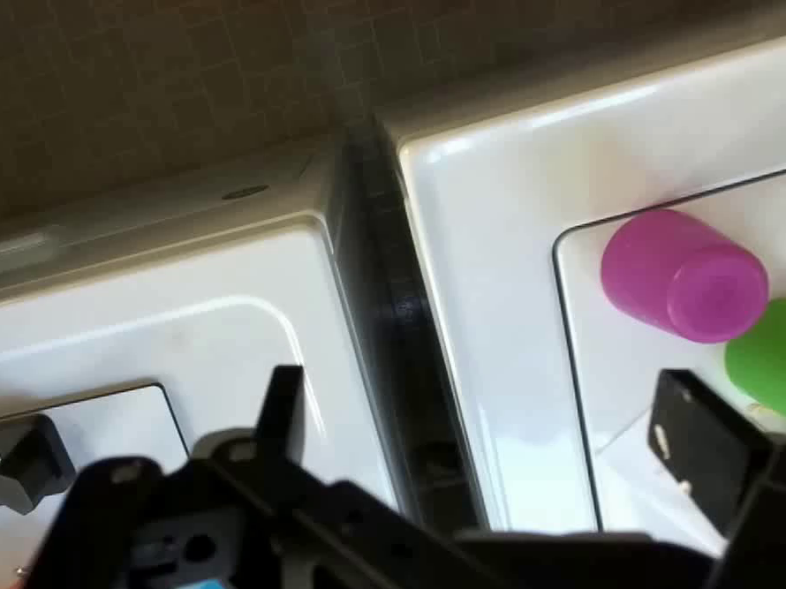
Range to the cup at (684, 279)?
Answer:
About 351 mm.
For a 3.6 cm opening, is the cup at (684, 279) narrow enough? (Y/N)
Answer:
N.
